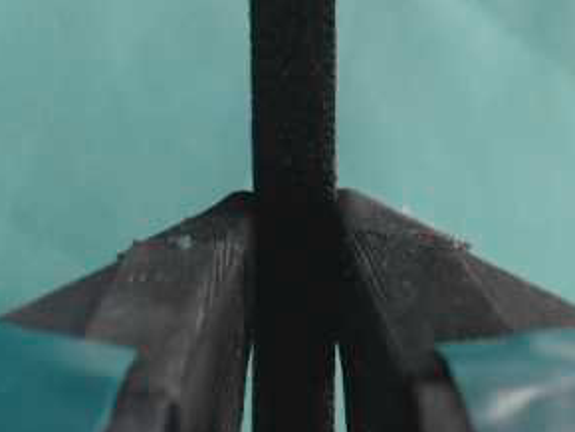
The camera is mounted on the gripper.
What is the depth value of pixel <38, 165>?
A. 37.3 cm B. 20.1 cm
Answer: A
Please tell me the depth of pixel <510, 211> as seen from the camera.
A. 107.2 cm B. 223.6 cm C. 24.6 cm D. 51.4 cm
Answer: D
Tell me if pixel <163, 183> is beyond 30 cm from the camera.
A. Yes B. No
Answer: A
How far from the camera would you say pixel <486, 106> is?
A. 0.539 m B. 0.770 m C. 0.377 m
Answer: A
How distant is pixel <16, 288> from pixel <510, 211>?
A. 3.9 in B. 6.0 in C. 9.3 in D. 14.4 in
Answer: C
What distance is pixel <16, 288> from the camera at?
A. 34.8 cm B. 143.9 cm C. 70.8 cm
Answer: A
